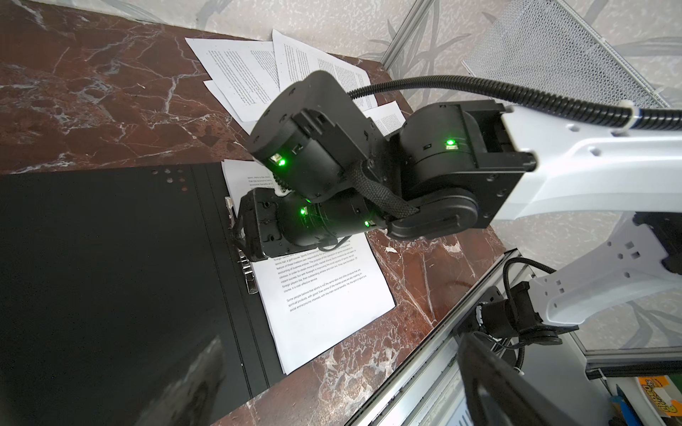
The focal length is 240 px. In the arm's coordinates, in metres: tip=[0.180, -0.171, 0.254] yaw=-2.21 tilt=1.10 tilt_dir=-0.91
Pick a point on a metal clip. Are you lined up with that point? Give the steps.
Metal clip: at (252, 284)
Where the gripper would land if it went straight down: (239, 368)
Offset right in the image: about -0.002 m
Offset up in the image: about 0.091 m
Image right, in the arm's axes = (cos(yaw), sin(yaw)) = (cos(-2.21), sin(-2.21)) = (-0.597, -0.803)
Image up, in the arm's axes = (-sin(yaw), cos(yaw)) = (0.803, -0.597)
Move = offset right * image right + offset up * image up = -0.002 * (-0.597, -0.803) + 0.091 * (0.803, -0.597) = (0.074, -0.053) m
Target = tip + move = (0.180, -0.171) + (0.074, -0.053) = (0.254, -0.224) m
Length of the move = sqrt(0.074^2 + (-0.053)^2) = 0.091 m
Lined up (within 0.02 m)? 0.091 >= 0.02, so no
